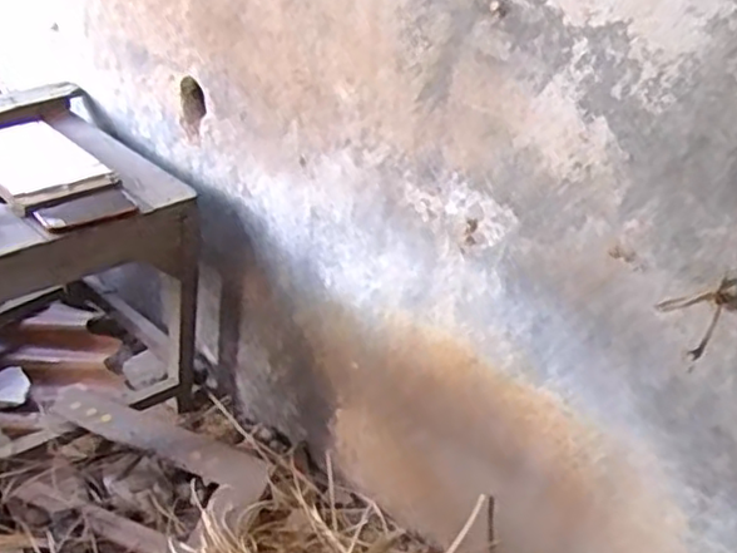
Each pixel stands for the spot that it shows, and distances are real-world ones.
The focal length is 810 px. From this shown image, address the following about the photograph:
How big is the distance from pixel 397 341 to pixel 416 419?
12.4 cm

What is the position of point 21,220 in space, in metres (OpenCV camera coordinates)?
(-0.476, -0.078, 1.079)

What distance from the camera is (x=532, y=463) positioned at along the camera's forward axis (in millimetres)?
1013

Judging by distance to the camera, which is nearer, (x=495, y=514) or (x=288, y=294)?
(x=495, y=514)

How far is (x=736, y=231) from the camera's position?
745 mm

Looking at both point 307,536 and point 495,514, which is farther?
point 307,536

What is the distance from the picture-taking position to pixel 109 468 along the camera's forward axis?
1.283 m

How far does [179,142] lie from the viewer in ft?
4.202

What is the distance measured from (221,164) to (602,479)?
68.6 cm

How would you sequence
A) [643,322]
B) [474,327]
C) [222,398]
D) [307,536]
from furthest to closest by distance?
[222,398]
[307,536]
[474,327]
[643,322]

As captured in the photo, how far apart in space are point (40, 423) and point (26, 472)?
0.124 meters

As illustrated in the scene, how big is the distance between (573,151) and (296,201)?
0.444m

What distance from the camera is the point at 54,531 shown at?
1.112m

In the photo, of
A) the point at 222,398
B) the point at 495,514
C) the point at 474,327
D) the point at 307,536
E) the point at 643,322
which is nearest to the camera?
the point at 643,322

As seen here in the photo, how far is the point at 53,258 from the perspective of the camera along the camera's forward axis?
1058 mm

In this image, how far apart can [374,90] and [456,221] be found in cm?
18.2

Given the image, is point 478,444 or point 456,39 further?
point 478,444

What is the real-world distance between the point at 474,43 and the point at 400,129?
0.150 meters

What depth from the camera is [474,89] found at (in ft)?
2.836

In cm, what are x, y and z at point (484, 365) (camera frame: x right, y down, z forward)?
(14.1, 10.9, 100.0)

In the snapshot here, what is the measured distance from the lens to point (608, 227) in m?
0.831

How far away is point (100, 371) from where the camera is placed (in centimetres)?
148.8

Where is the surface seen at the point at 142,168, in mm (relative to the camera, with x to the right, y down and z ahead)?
(-360, -172, 1265)
